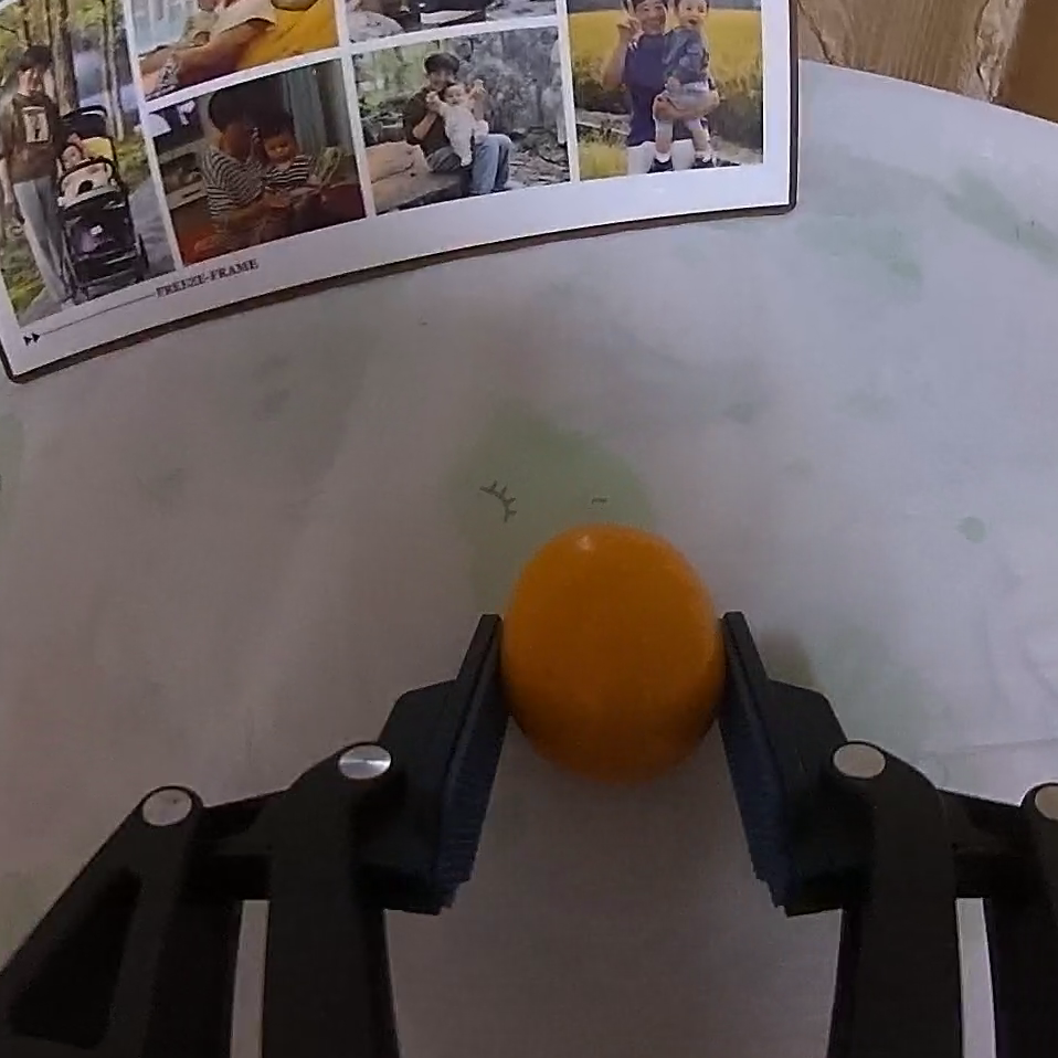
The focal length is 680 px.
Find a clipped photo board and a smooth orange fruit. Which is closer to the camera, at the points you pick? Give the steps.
Clipped photo board: pixel (388, 46), depth ≈ 16.5 cm
Smooth orange fruit: pixel (609, 630), depth ≈ 9.8 cm
Depths: 9.8 < 16.5
Answer: smooth orange fruit
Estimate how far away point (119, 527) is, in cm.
14.0
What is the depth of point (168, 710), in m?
0.114
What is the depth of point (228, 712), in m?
0.116
